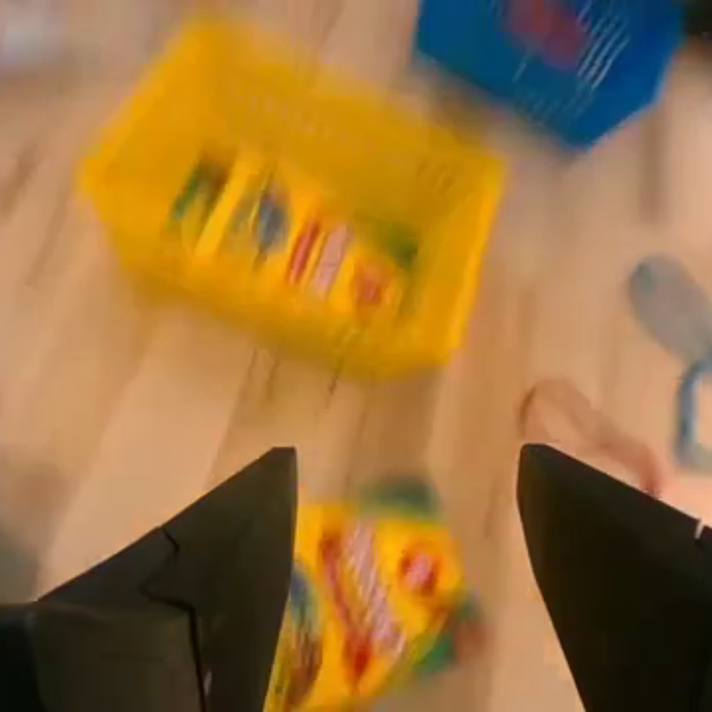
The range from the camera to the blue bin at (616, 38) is 43 cm.
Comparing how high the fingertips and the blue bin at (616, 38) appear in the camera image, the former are lower.
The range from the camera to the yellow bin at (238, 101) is 30 cm.
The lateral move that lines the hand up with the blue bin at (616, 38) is 16 cm right.
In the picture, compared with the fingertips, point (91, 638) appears lower.
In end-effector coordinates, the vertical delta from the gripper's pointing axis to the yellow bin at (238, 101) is 7 cm up.
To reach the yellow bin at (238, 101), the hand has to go left.
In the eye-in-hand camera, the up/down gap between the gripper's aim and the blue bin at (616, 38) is 11 cm up.
